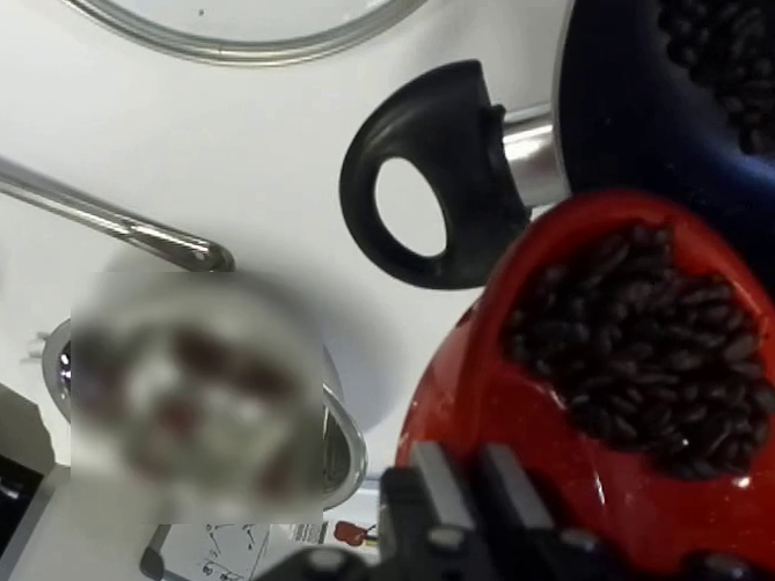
After swapping the positions of the lid at [263, 27] and the pot handle at [433, 129] in an editor, which side of the lid at [263, 27] is the pot handle at [433, 129] on, left or right?
1) right
2) left
Answer:
2
Sliding a ruler held flat across the picture from its top edge downward, which of the lid at [263, 27] or the pot handle at [433, 129] does the ruler reach first?
1) the lid
2) the pot handle
Answer:
1
Imagine showing someone this image flipped left-to-right; which object would they see farther right, the pot handle at [433, 129] or the lid at [263, 27]?
1) the lid
2) the pot handle
Answer:
1
If the photo is rotated 90 degrees clockwise, which ends up farther left: the pot handle at [433, 129] or the lid at [263, 27]?
1) the lid
2) the pot handle
Answer:
2
